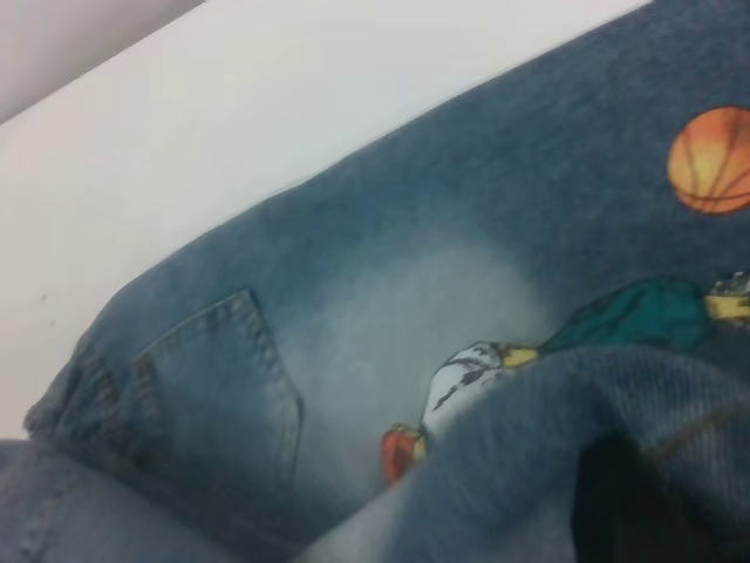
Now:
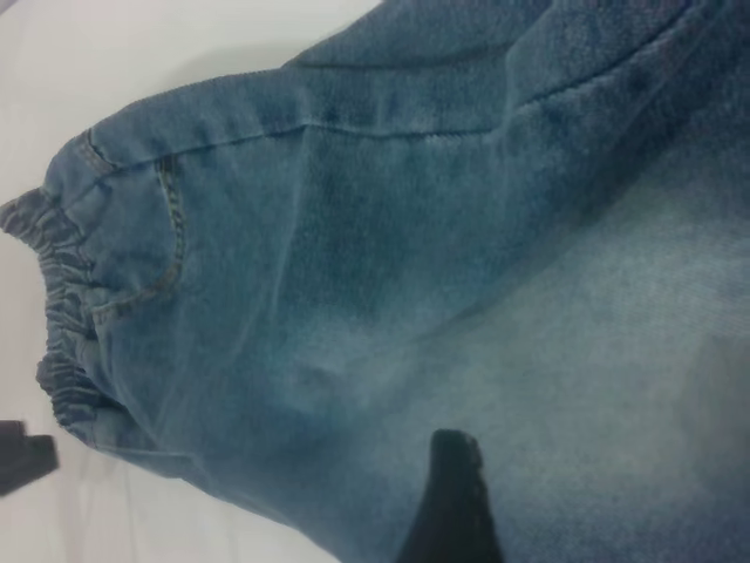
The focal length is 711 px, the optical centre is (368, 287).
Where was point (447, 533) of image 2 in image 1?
on the gripper
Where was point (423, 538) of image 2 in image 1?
on the gripper
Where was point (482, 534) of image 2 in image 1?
on the gripper
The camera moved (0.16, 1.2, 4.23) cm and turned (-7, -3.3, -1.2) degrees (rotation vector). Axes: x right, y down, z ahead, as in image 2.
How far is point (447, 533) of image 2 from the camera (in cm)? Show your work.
Match in image 1: it moves with the camera, so can't triangulate
Estimated depth ≈ 9.0 cm
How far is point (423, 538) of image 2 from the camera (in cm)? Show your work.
Match in image 1: it moves with the camera, so can't triangulate
Estimated depth ≈ 8.9 cm
